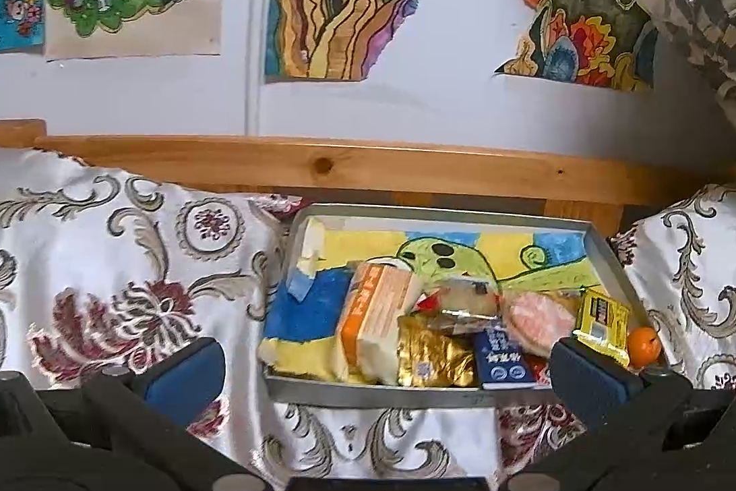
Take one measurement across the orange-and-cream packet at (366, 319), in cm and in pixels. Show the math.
Real size ≈ 4.6 cm
Edge pixels: (342, 313), (398, 327)
Apparent size = √((398 - 342)² + (327 - 313)²) = 58 px
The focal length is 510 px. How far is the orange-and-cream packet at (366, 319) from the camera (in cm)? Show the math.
Depth = focal length · real size / apparent size = 510 · 4.6 / 58 = 40.4 cm
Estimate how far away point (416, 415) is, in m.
0.384
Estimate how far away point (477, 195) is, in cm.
58.9
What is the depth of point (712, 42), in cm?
39.3
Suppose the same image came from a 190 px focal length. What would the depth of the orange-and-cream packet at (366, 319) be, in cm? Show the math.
Depth = focal length · real size / apparent size = 190 · 4.6 / 58 = 15.1 cm
